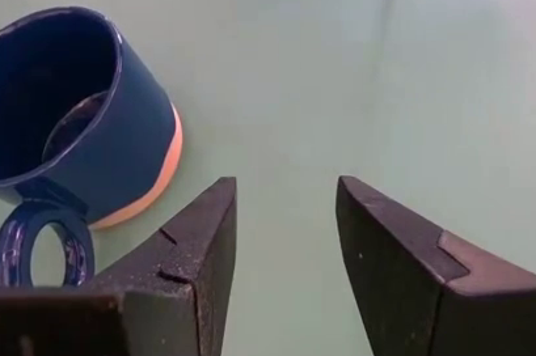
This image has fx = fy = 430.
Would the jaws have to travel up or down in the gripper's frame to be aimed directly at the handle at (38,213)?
down
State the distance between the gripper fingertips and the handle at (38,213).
approximately 14.3 centimeters
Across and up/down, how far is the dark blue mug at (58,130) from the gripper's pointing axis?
left: 14.5 centimeters; down: 4.4 centimeters
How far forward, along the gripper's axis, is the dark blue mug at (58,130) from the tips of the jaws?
approximately 17.1 centimeters
